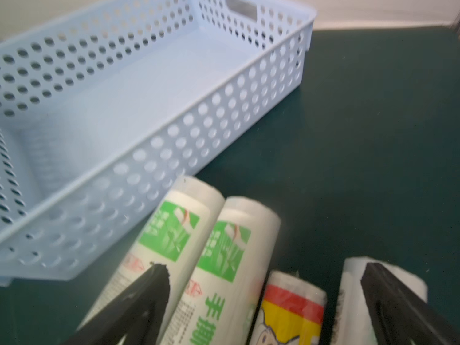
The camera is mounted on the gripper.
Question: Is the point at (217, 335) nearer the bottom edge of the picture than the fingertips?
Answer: Yes

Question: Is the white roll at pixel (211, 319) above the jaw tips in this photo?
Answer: No

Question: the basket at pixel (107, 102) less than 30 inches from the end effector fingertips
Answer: Yes

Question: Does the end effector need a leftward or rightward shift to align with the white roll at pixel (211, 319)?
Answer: left

